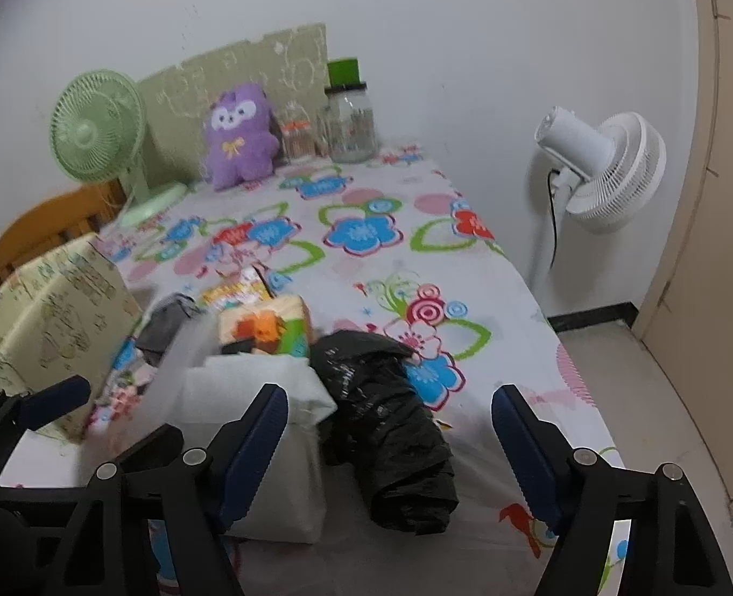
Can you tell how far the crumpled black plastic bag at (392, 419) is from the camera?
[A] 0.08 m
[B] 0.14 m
[B]
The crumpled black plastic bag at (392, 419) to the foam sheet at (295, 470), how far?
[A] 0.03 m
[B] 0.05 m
[B]
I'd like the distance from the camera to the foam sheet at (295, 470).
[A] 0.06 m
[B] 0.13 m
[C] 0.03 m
[B]
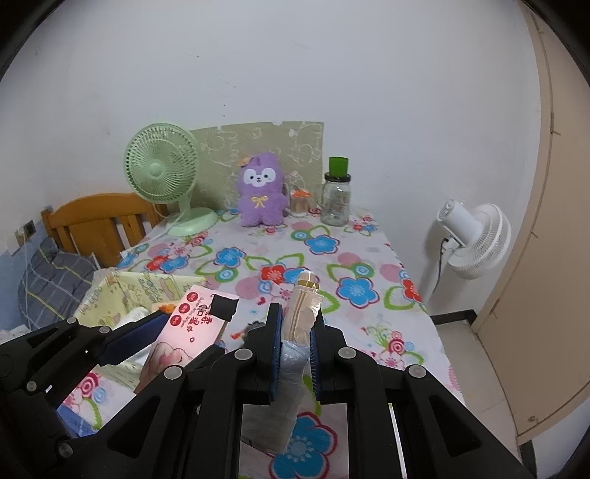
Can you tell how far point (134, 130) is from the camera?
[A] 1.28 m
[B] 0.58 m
[B]
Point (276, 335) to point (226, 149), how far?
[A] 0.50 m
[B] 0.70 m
[B]
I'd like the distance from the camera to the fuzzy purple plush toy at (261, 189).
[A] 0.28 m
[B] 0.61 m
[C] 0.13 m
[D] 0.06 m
[B]
